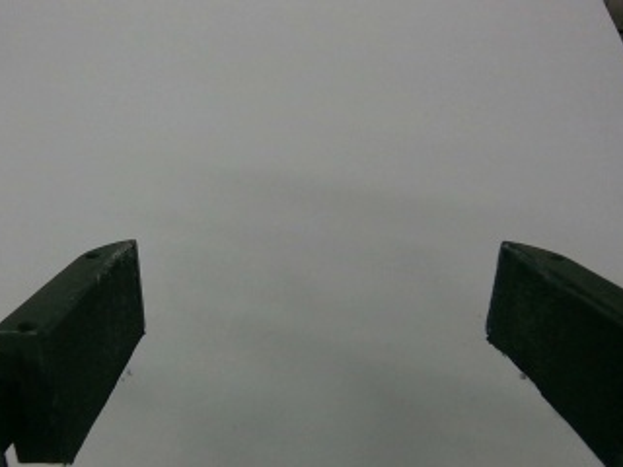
- Please give distance of pixel <341, 277> from pixel <20, 427>. (in cm) A rough figure will do.
- 11 centimeters
- What's the distance from my viewpoint to pixel <577, 224> in cm? A rough figure will do.
- 17 centimeters
- What depth would a depth sensor at the camera report for pixel <20, 427> in cm? A rough figure will do.
- 6 centimeters
- Distance of pixel <600, 49> relative to pixel <402, 421> in cm? A rough figure will do.
- 25 centimeters
- Report the depth value at pixel <273, 421>. (in cm) A rough figure will do.
- 12 centimeters
- What's the distance to pixel <600, 49> from the camera position in cm? A rough figure will do.
- 25 centimeters
- How far are pixel <193, 273> and pixel <577, 224> from each other in cm? A rough figure will do.
- 15 centimeters
